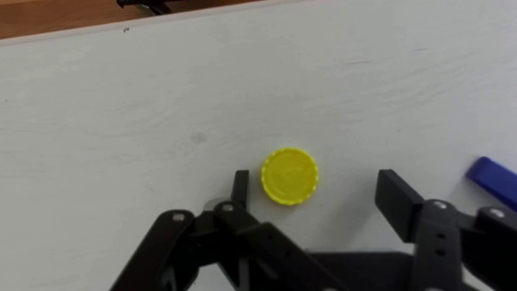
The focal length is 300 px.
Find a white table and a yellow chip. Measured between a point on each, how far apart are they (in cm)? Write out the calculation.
White table: at (121, 121), depth ≈ 16.3 cm
Yellow chip: at (289, 176), depth ≈ 16.4 cm
Offset across the image ≈ 9.7 cm
Depth offset = 16.4 - 16.3 = 0.1 cm
Straight-line distance = sqrt(offset across the image^2 + depth offset^2) = sqrt(9.7^2 + 0.1^2) = 9.7 cm
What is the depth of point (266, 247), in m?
0.09
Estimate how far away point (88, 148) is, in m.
0.16
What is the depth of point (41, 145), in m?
0.16
